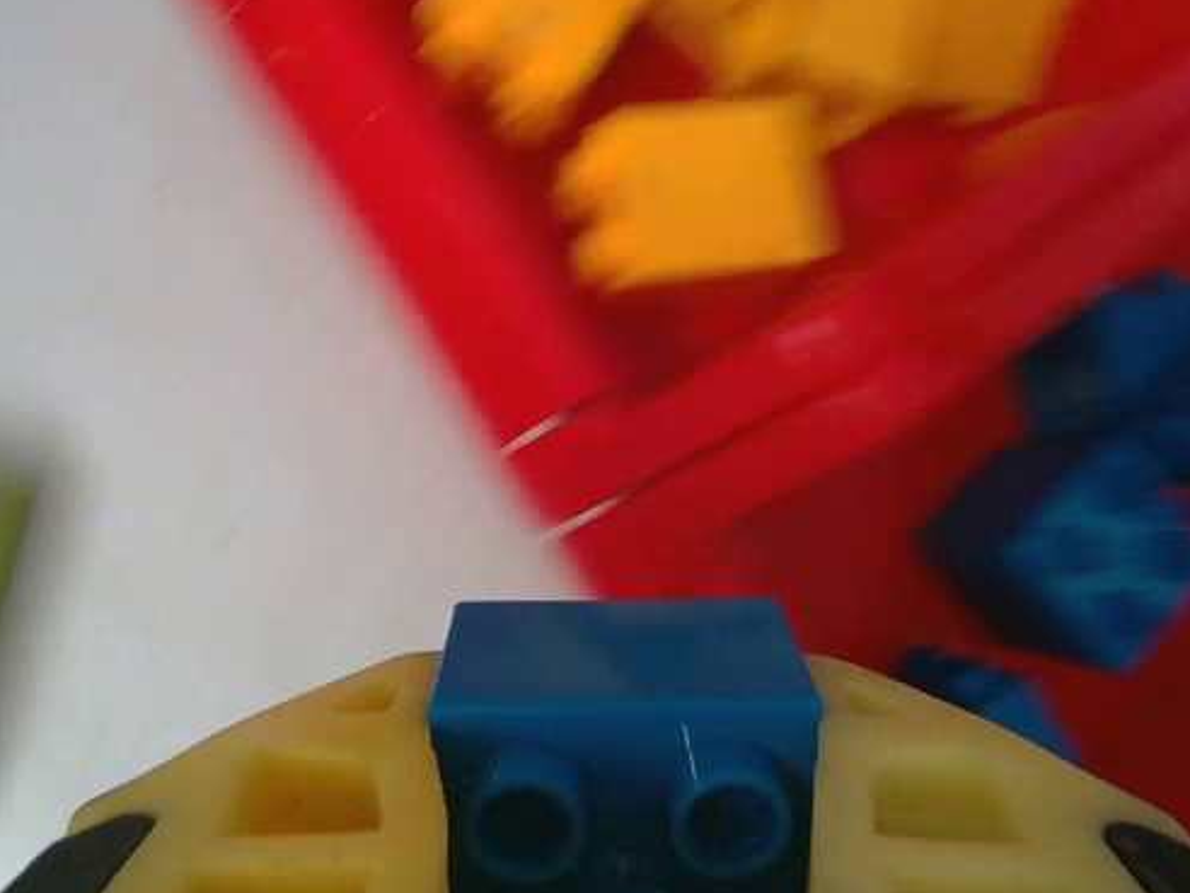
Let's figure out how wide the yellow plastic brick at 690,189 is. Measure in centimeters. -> 3.3
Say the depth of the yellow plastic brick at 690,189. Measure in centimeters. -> 17.4
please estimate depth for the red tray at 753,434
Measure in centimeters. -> 13.6
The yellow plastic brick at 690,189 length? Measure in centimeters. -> 4.9
